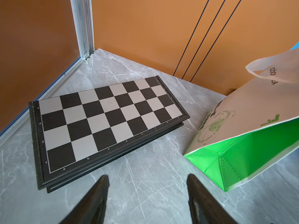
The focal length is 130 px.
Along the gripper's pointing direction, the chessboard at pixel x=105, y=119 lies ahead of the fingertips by 16.3 cm.
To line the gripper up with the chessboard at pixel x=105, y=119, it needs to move 9.0 cm to the left.
